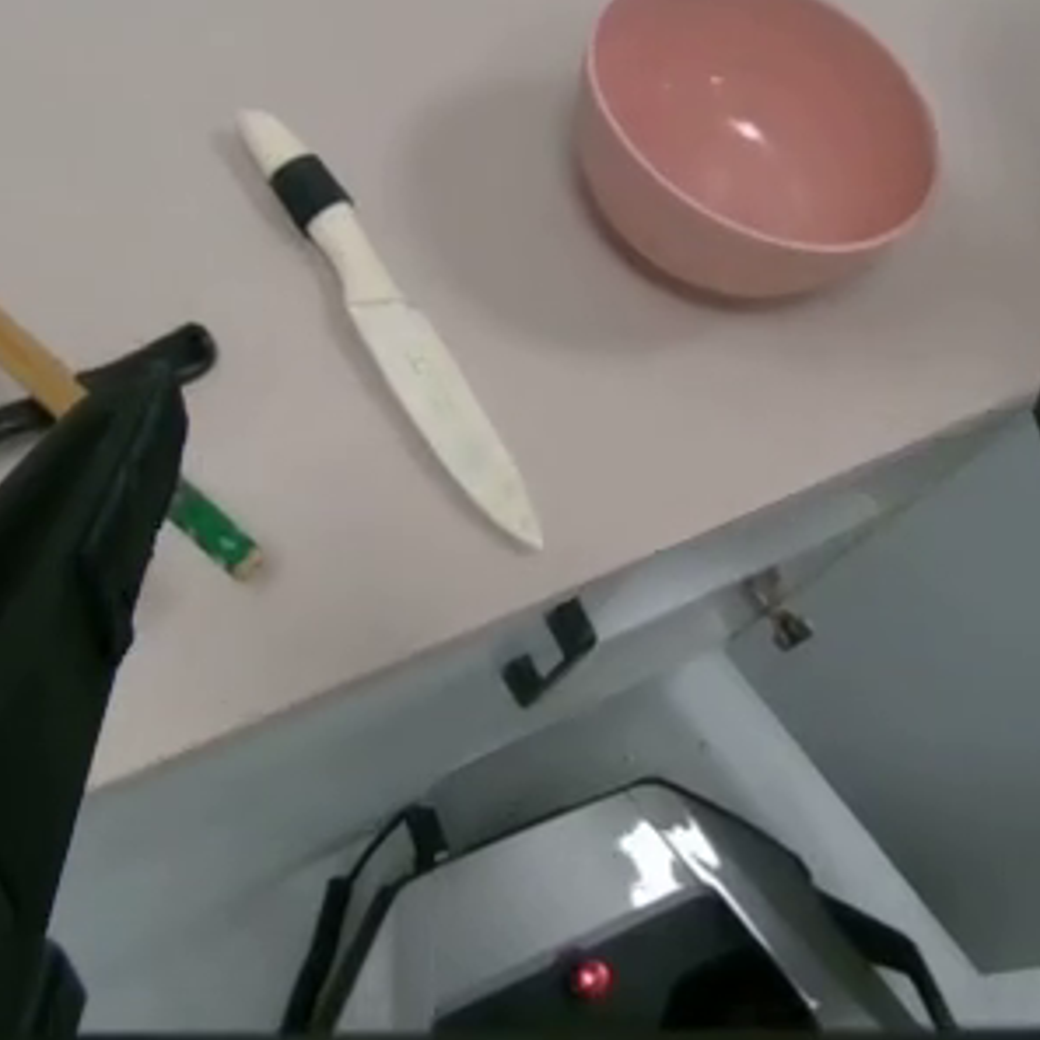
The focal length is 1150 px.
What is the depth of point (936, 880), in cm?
108.8
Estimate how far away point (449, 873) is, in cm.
89.3
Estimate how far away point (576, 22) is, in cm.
54.9
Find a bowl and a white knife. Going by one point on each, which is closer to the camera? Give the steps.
Bowl: at (758, 141), depth: about 51.2 cm
White knife: at (397, 334), depth: about 42.4 cm
Comparison: 42.4 < 51.2
Closer to the camera: white knife
